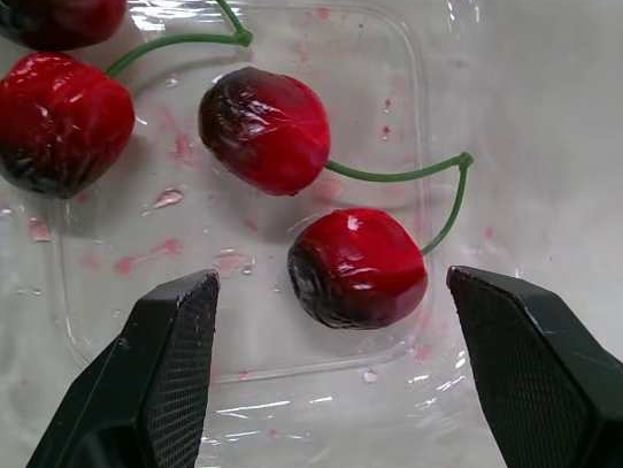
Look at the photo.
> Report the depth value at the surface at 507,23.
Roughly 13.9 cm
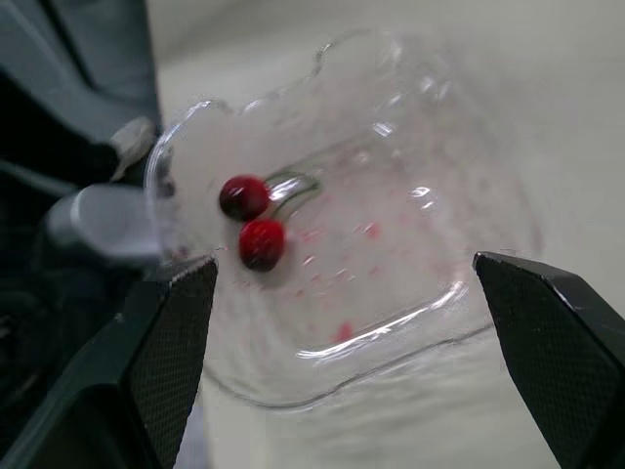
> Report the depth value at the surface at 389,152.
Roughly 24.9 cm
